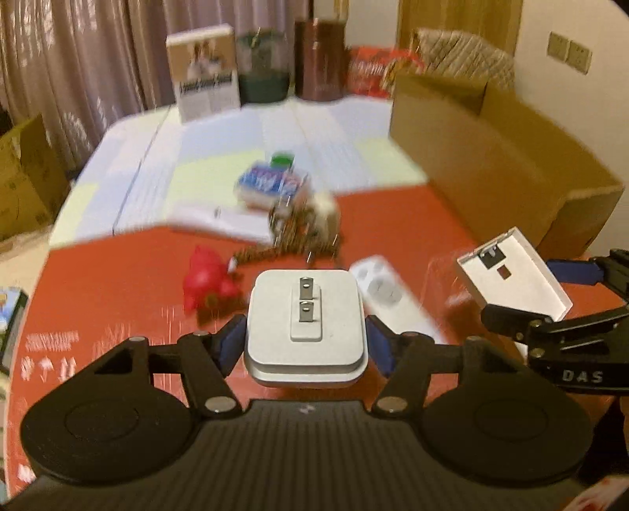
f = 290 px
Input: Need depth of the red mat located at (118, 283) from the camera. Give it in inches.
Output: 10.9in.
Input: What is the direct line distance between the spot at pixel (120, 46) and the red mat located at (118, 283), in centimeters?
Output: 142.4cm.
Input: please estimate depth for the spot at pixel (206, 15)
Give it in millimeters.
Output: 1008mm.
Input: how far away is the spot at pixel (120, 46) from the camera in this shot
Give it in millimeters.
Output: 957mm.
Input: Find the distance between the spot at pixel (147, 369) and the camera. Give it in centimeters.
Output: 7.2cm.
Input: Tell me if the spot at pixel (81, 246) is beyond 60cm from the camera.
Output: No.
